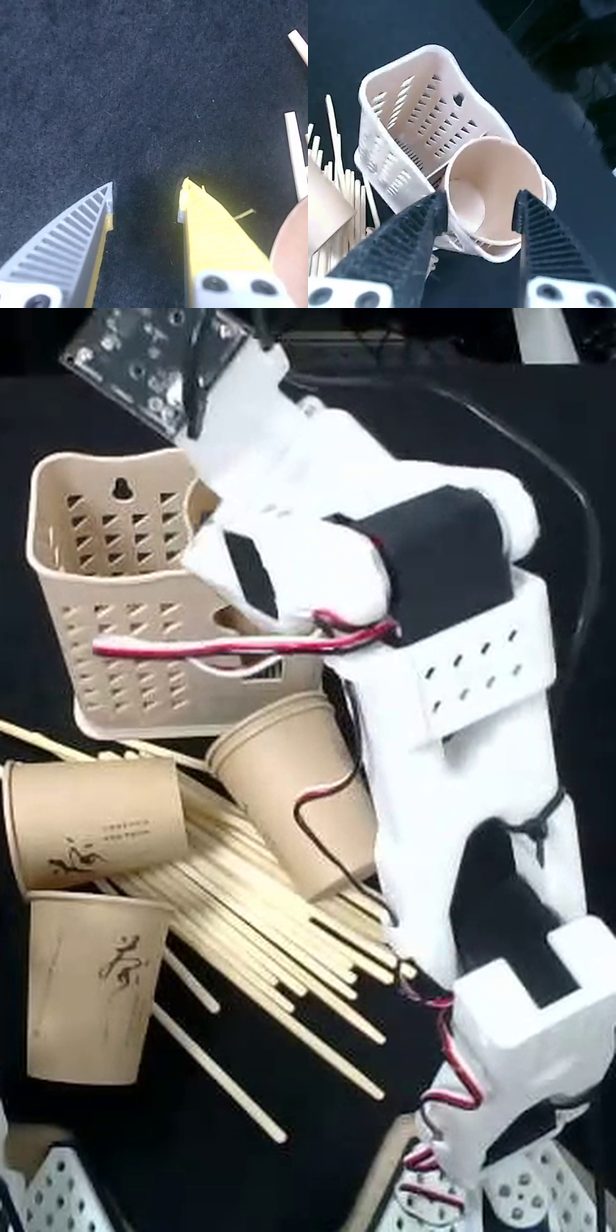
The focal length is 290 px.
Operator: Looking at this photo, what's the depth of the basket at [412, 108]? Answer in cm.
Robot: 31.0 centimeters
Operator: Pick the nearer of pixel [326, 202] and pixel [361, 258].
Robot: pixel [361, 258]
Operator: Of the two, pixel [357, 49] and pixel [378, 78], which one is farther back?
Robot: pixel [357, 49]
Operator: How far does pixel [532, 105] lie from the point of view of this shot? Answer in cm.
Robot: 42.3 centimeters
